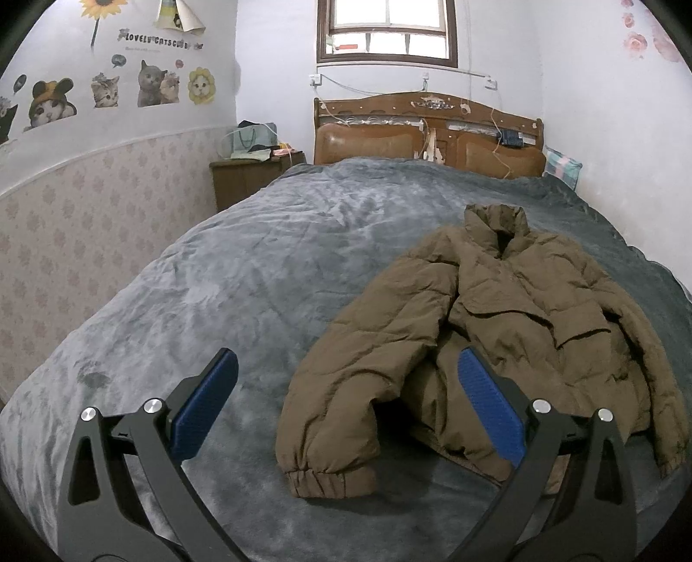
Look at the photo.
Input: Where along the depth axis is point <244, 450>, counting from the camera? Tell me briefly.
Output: Somewhere near 233 mm.
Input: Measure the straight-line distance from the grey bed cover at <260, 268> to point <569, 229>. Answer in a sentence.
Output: It's about 1224 mm.
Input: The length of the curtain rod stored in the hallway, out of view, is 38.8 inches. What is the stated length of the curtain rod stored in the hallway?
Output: The stated length of the curtain rod is 38.8 inches.
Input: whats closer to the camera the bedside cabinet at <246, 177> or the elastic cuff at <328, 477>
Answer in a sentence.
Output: The elastic cuff is nearer.
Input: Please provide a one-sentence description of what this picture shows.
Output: The picture shows a bedroom in which a garment is laid out on a bed with a grey cover, with two gripper fingers visible in the foreground.
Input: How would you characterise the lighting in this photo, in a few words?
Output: Soft, somewhat dim indoor lighting.
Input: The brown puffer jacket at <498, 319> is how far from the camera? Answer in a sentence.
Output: I'd estimate 287 mm.
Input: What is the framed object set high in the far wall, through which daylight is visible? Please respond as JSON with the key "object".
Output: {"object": "window"}
